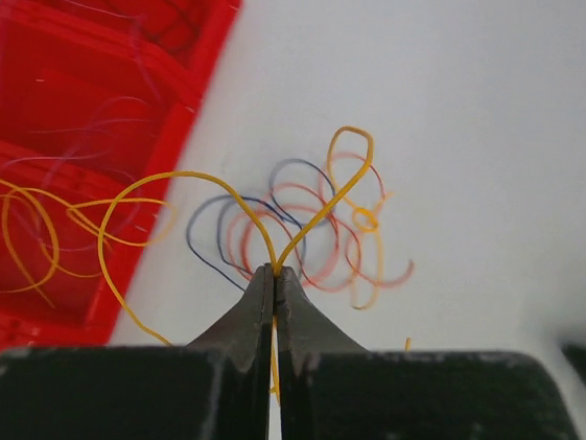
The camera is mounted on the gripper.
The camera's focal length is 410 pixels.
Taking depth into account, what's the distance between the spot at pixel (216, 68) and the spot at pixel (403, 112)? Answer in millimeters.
The Euclidean distance from the spot at pixel (216, 68) to the spot at pixel (403, 112) measures 208mm.
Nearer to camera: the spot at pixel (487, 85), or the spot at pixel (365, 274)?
Between the spot at pixel (487, 85) and the spot at pixel (365, 274), the one more in the foreground is the spot at pixel (365, 274).
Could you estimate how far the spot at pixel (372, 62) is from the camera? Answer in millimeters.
The range from the camera to the spot at pixel (372, 62) is 461mm.
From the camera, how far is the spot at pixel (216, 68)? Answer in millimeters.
The spot at pixel (216, 68) sits 433mm from the camera.
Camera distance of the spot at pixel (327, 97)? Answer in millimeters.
The camera sees the spot at pixel (327, 97) at a depth of 444mm.
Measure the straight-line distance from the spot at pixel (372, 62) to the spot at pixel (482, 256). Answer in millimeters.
The distance separating the spot at pixel (372, 62) and the spot at pixel (482, 256) is roughly 243mm.
